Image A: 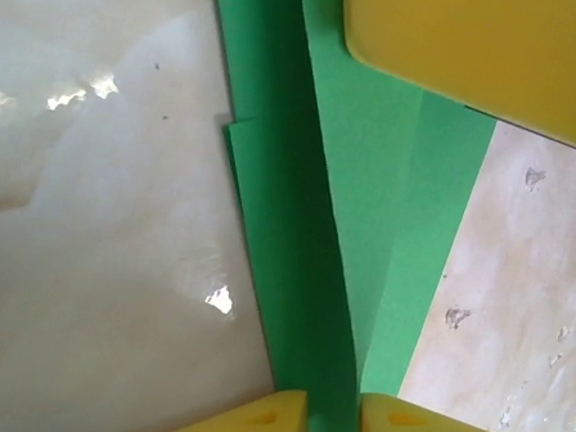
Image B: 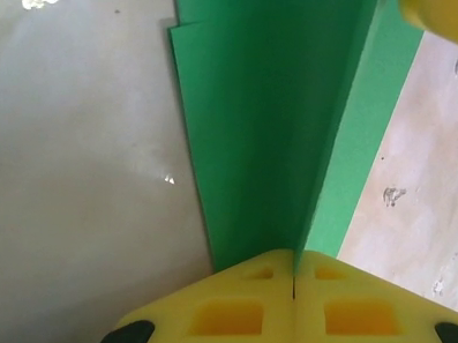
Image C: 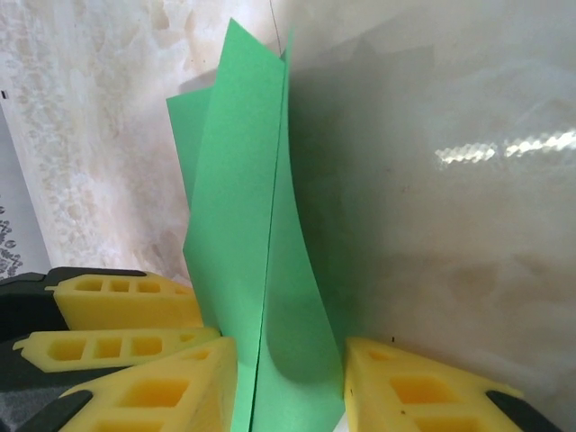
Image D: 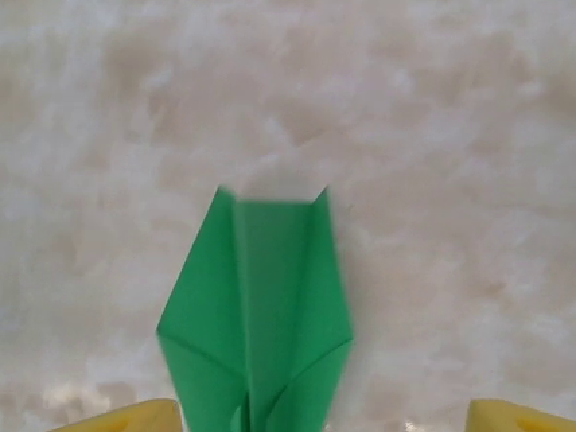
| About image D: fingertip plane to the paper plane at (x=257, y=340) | 0.161 m |
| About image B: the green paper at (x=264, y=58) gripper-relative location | 0.006 m to the left / 0.043 m up / 0.010 m forward |
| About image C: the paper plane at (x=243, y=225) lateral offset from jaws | 0.013 m to the left |
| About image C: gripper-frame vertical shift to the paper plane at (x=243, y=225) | 0.027 m up |
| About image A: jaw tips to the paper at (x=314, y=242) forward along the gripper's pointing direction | 0.008 m |
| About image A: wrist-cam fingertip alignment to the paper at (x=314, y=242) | 0.004 m to the left / 0.032 m up |
